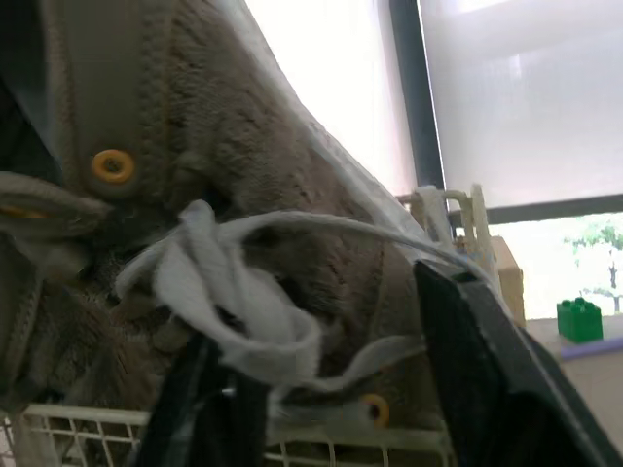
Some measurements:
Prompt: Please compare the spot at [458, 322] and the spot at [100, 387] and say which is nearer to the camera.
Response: the spot at [458, 322]

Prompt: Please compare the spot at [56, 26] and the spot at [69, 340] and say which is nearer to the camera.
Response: the spot at [56, 26]

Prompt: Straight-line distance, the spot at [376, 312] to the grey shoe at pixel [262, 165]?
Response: 4.7 cm

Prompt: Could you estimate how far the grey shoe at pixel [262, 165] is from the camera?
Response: 9.1 cm

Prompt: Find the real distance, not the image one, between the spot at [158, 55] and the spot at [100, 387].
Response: 11.3 cm

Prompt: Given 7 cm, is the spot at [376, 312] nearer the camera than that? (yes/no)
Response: no

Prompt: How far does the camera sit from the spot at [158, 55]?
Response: 8.0 cm

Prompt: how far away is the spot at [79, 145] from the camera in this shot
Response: 8.5 cm

